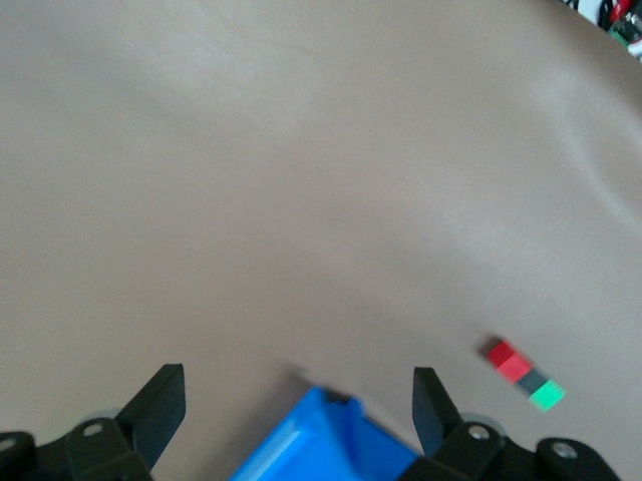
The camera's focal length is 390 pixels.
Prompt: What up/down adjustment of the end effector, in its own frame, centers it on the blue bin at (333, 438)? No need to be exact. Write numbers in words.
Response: Down: eighteen centimetres

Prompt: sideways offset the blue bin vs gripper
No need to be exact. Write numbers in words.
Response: Right: two centimetres

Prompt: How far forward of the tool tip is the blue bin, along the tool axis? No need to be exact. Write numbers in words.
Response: Twenty-six centimetres

